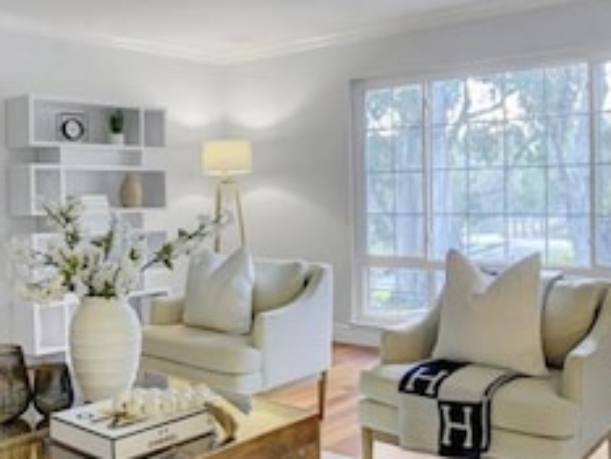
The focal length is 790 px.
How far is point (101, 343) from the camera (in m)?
2.47
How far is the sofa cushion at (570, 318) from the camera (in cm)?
292.0
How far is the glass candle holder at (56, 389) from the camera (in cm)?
252.9
